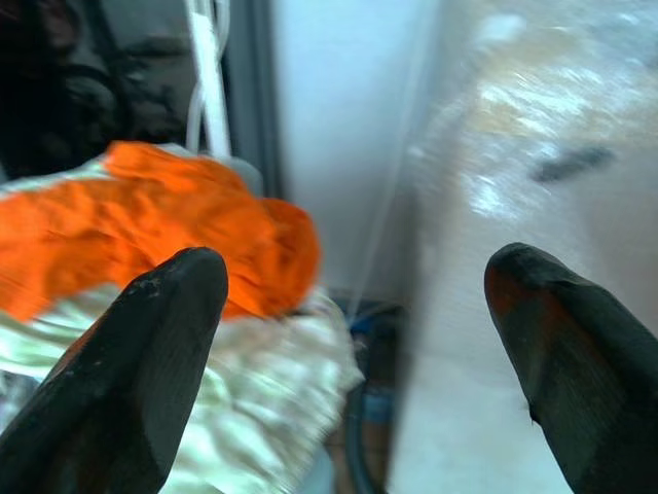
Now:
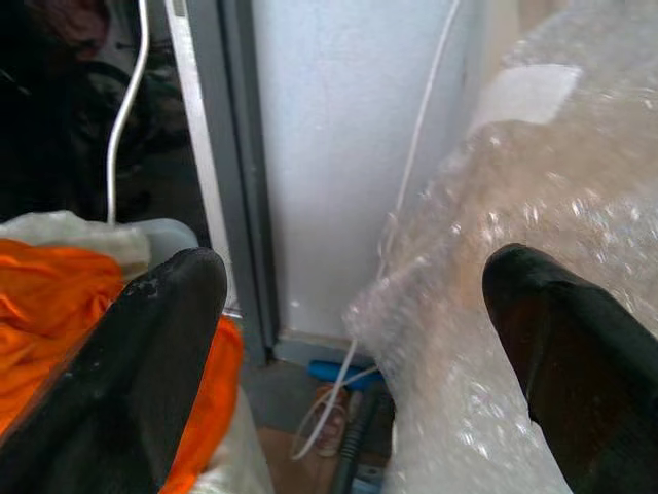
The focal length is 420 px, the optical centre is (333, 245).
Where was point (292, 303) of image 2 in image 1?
hidden
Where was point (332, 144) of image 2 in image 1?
[335, 115]
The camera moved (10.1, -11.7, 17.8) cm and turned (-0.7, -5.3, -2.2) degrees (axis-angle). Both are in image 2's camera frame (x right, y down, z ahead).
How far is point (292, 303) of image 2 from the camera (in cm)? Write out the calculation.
Same point in image 1: hidden, so can't triangulate
Estimated depth ≈ 95.1 cm
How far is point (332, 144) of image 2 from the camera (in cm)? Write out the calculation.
Same point in image 1: (335, 115)
Lens distortion: small
Corrected for the turn = (335, 115) rotated by (0.7, 5.3, 2.2) degrees = (379, 110)
Disparity in x = 379 − 332 = 47 px
Pixels from centre = 379 − 333 = 46 px
Depth = (focal length × move right − pixels from centre × move ahead) / disparity = (420 × 10.1 − 46 × 17.8) / 47 = (4242 − 818.8) / 47 = 3423.2 / 47 = 72.8 cm
